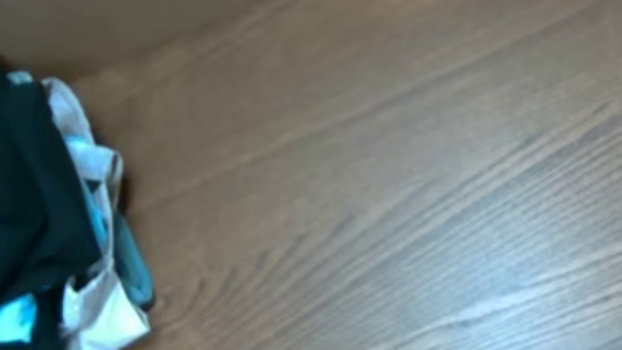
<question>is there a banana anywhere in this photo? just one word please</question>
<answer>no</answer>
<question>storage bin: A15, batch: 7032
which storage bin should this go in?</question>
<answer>bin A15</answer>
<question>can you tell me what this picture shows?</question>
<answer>a blurry view of a brown wood-grain surface with some black, white and blue fabric piled at the left side.</answer>
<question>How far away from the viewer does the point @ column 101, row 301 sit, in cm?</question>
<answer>roughly 50.7 cm</answer>
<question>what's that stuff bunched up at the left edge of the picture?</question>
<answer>it's a pile of fabric in black, white and blue.</answer>
